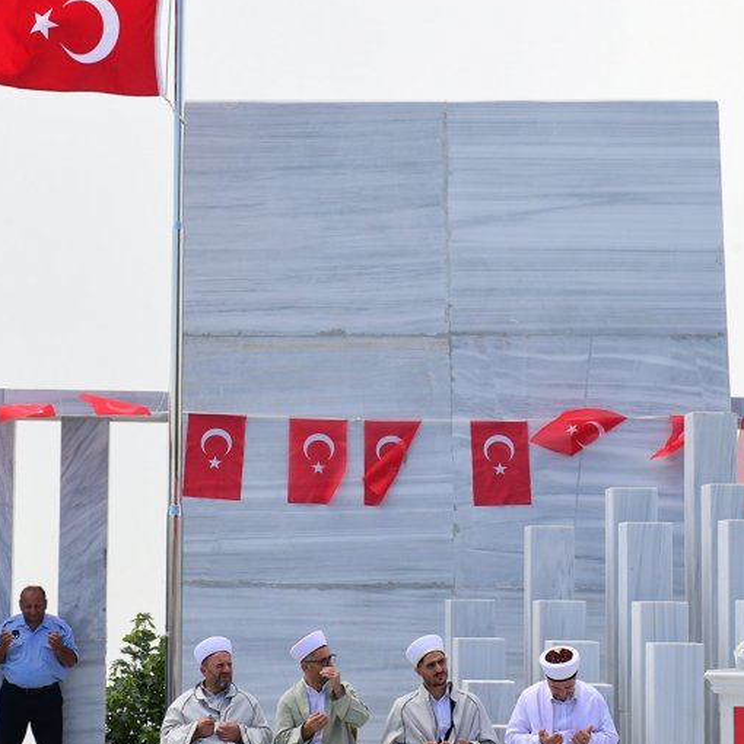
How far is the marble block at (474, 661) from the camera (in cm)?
1046.1
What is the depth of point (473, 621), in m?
10.750
